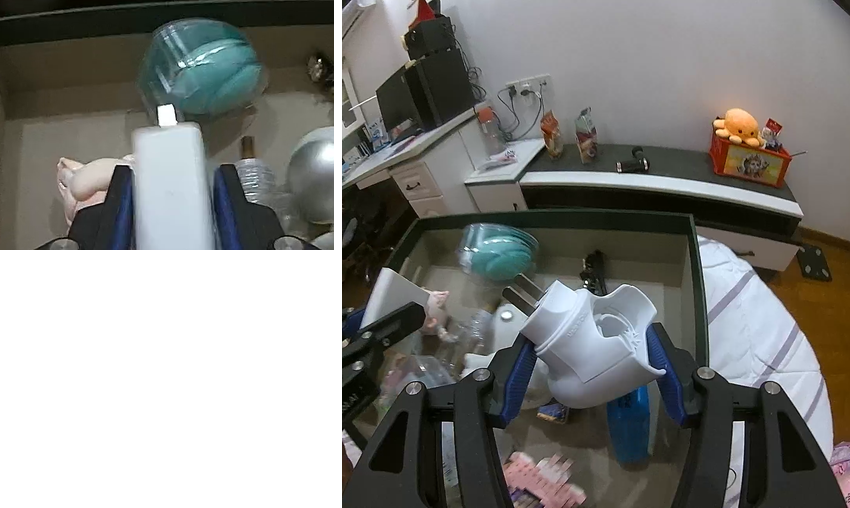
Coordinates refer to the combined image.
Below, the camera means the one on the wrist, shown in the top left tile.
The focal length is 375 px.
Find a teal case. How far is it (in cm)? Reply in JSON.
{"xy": [204, 70], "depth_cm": 17.7}
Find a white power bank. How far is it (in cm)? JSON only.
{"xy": [174, 203], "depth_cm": 9.1}
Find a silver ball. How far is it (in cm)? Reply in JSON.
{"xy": [325, 167], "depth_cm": 14.2}
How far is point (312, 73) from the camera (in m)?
0.230
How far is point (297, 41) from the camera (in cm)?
22.2
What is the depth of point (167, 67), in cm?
17.8
